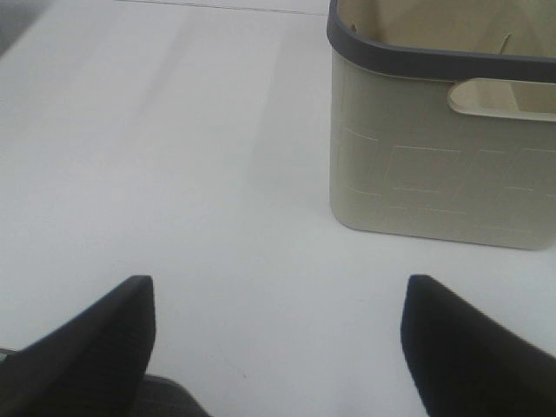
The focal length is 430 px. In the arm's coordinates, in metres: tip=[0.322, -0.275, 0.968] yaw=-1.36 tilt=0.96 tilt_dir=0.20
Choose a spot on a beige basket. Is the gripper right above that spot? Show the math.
Beige basket: pixel (434, 166)
Where the gripper would land: below the picture
Error right in the picture ≈ 0.126 m
Error up in the picture ≈ 0.161 m
Picture right, in the arm's axes = (cos(yaw), sin(yaw)) = (cos(-1.36), sin(-1.36)) = (0.209, -0.978)
Picture up, in the arm's axes = (-sin(yaw), cos(yaw)) = (0.978, 0.209)
Move = error right * picture right + error up * picture up = 0.126 * (0.209, -0.978) + 0.161 * (0.978, 0.209) = (0.184, -0.090) m
Target = tip + move = (0.322, -0.275) + (0.184, -0.090) = (0.506, -0.365) m
Distance to move = sqrt(0.184^2 + (-0.090)^2) = 0.205 m
Lined up (within 0.02 m)? 0.205 >= 0.02, so no
